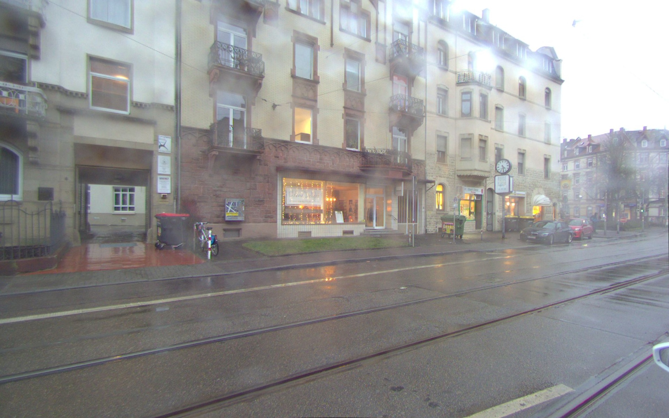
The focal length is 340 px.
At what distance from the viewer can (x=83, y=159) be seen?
1406 centimetres

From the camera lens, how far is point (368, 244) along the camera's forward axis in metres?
14.5

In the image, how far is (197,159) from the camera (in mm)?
15930

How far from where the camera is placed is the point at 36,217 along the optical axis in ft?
40.8

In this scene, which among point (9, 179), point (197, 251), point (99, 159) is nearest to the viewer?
point (197, 251)

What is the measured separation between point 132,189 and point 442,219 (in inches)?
1173

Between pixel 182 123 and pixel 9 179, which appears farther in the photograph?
pixel 182 123

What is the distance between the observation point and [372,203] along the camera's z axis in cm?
2273

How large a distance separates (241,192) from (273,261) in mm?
7662

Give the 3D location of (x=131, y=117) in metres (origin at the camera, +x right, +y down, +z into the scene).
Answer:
(-8.42, -3.71, 14.07)

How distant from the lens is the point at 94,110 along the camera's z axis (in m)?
13.4

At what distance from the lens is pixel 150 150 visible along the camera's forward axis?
587 inches

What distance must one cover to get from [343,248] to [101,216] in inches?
1218

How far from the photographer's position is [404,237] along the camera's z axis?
19.9 metres

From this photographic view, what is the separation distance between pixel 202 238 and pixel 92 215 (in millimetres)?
28949

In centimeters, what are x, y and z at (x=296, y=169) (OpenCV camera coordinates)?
(-221, -222, 1875)

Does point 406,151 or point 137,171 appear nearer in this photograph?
point 137,171

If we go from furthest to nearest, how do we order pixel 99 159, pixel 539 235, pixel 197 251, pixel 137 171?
pixel 539 235, pixel 137 171, pixel 99 159, pixel 197 251

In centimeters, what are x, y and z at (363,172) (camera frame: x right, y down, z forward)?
(158, -224, 2038)

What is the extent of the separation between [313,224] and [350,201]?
7719 mm

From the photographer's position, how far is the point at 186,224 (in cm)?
1320

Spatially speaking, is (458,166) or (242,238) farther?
(458,166)

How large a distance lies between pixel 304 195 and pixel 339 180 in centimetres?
305
